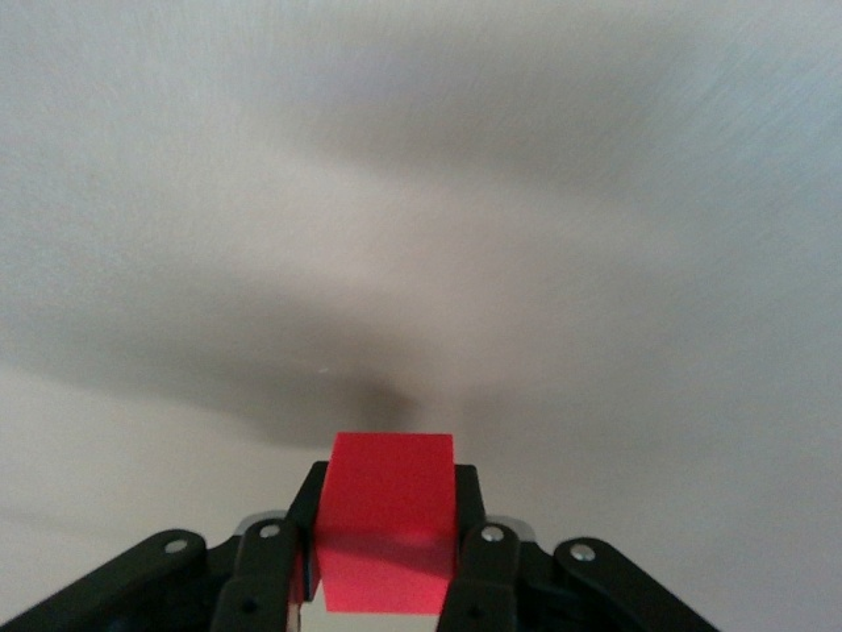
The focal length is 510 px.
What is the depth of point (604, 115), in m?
0.125
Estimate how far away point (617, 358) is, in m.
0.160
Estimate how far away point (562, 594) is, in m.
0.104
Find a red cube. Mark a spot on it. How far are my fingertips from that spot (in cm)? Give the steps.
Where the fingertips would meet: pixel (393, 514), depth: about 16.4 cm
Red cube: pixel (388, 520), depth: about 11.8 cm
Ahead = object depth - fingertip depth = 11.8 - 16.4 = -4.6 cm
Right of the fingertips: about 0.2 cm
Down from the fingertips: about -1.6 cm
Distance = sqrt(ahead^2 + right^2 + down^2) = sqrt((-4.6)^2 + 0.2^2 + (-1.6)^2) = 4.9 cm
